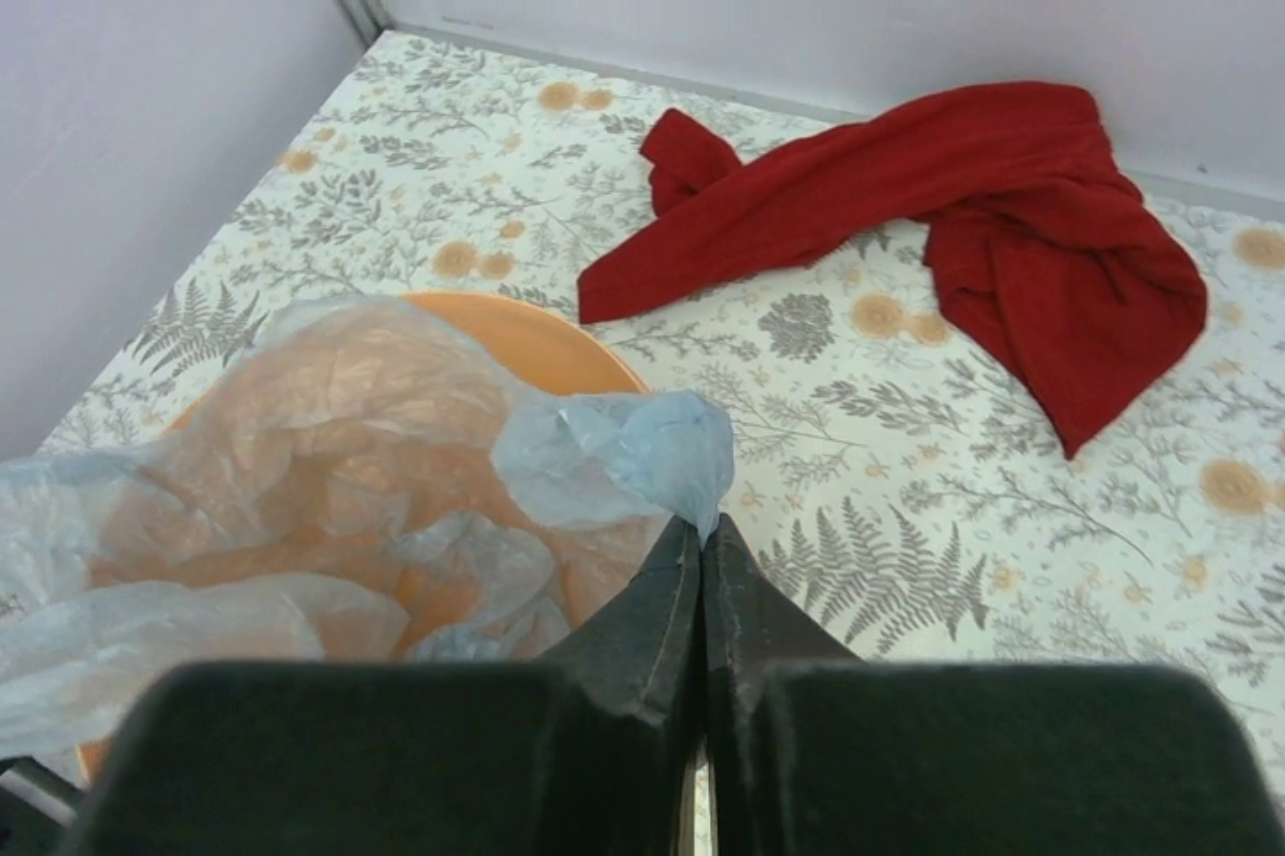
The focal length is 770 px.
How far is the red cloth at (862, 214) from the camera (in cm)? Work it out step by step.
Real span ≈ 42.3 cm
Edge pixels: (641, 153), (1207, 309)
Span in pixels = √((1207 - 641)² + (309 - 153)²) = 587 px
Distance = focal length × real span / span in pixels = 770 × 42.3 / 587 = 55.5 cm
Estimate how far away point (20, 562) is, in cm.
27.1
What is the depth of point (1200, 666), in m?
0.454
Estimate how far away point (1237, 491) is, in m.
0.496
